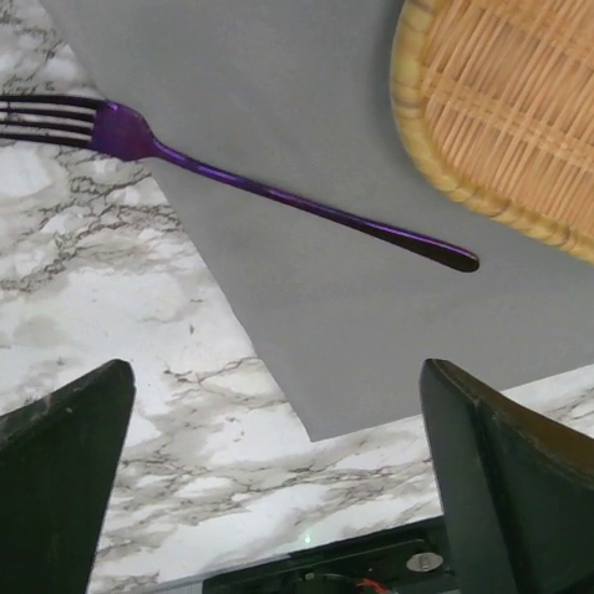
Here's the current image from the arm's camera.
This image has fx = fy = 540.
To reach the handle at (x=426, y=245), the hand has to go right.
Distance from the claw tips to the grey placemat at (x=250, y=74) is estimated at 0.120 meters.
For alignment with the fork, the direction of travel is left.
